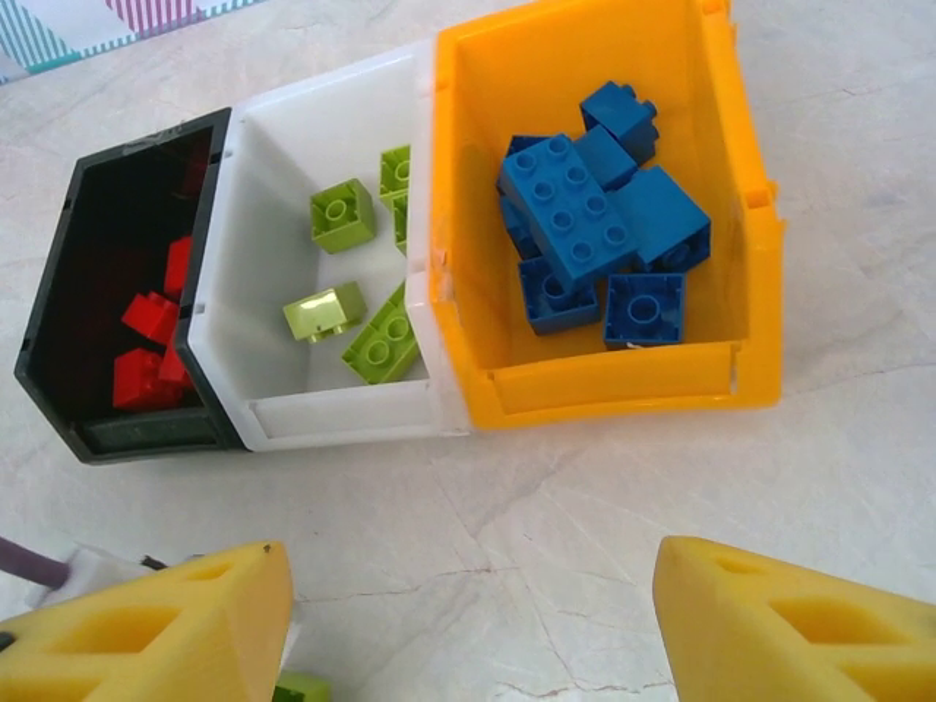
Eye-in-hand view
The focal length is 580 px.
Query: Were the photo reflected across its horizontal midline, where would the black container @ [127, 205] end up, right or left?
Result: left
Query: Sliding the camera sideways to centre the white container @ [303, 138], which way should it move, right or left?
Result: left
